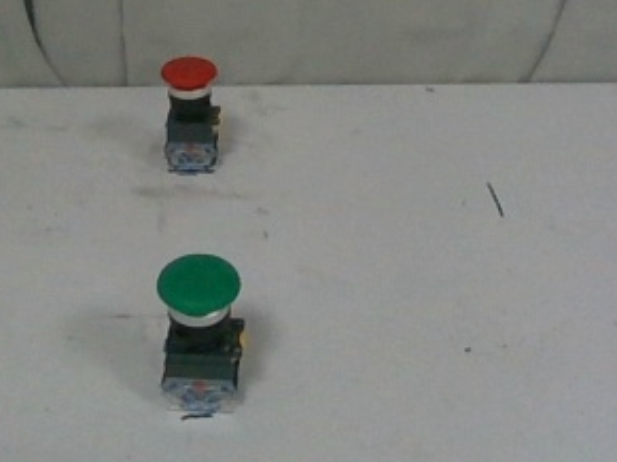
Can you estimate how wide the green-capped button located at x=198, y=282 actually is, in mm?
38 millimetres
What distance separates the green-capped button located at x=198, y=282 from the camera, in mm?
387 millimetres
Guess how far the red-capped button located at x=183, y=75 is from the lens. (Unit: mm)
572 millimetres
